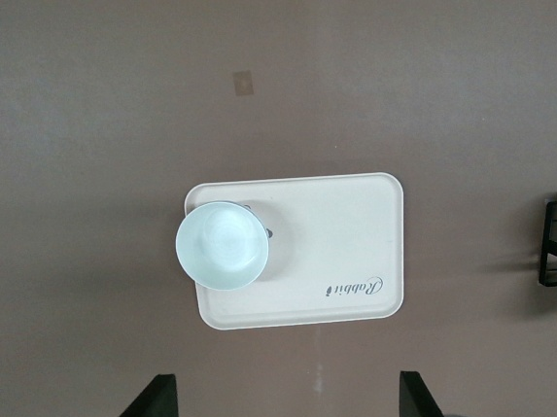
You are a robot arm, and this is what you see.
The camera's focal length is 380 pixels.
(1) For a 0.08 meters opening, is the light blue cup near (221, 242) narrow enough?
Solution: no
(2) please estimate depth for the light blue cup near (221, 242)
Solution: 0.52 meters
